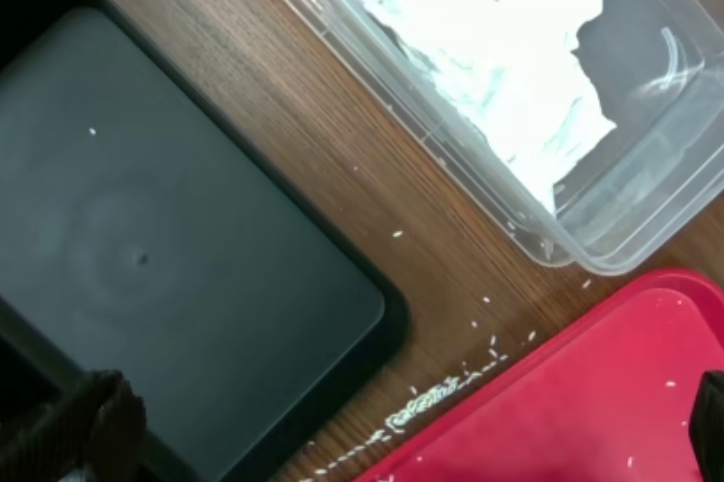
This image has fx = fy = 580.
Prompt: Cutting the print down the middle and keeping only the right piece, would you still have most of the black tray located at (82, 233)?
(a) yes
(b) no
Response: (b)

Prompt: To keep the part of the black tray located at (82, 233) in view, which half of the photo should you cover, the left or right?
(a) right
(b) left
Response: (a)

